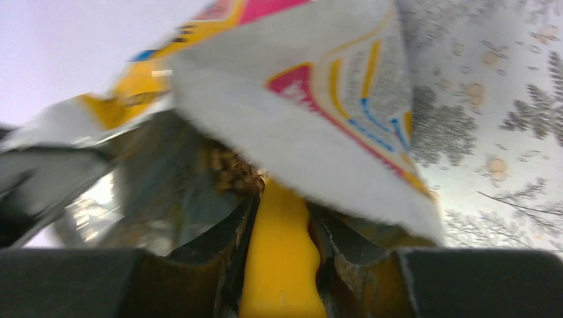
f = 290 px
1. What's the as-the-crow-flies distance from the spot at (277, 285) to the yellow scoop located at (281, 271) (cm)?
0.5 centimetres.
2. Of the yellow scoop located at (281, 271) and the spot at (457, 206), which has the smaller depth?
The yellow scoop located at (281, 271).
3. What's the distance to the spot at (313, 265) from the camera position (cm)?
8.3 centimetres.
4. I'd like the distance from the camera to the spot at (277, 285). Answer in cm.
7.6 centimetres.
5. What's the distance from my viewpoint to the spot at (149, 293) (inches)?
1.5 inches.
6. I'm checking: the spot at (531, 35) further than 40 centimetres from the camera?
No.
